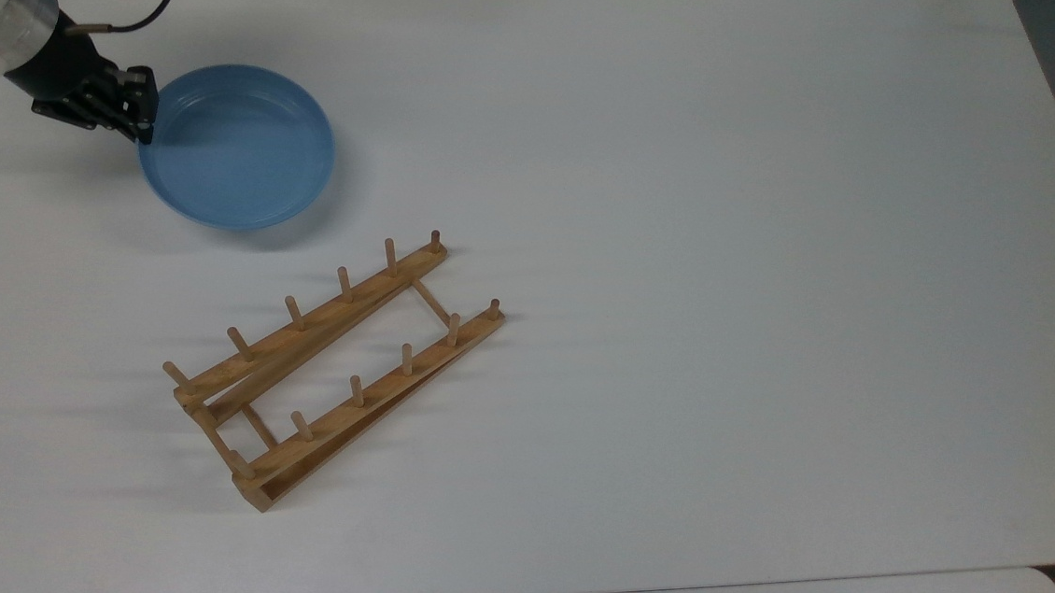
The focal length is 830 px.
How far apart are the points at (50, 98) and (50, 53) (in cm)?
5.1
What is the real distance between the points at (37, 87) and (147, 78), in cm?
9.4
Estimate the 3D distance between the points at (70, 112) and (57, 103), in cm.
1.4
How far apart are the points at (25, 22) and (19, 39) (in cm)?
1.5
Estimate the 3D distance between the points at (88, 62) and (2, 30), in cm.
8.7
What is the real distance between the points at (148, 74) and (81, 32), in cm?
6.7
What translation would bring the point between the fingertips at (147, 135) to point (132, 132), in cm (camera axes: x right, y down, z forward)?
-0.9, -0.1, -1.8
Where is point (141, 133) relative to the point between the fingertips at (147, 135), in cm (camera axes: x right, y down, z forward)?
0.3, 0.1, -2.6
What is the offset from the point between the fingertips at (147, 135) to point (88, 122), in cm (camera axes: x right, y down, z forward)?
-4.2, -0.6, -4.5
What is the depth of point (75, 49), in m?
0.716
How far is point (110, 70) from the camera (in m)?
0.758
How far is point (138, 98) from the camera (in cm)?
77.7
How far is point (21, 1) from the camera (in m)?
0.651
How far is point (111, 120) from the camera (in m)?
0.819
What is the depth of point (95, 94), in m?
0.764
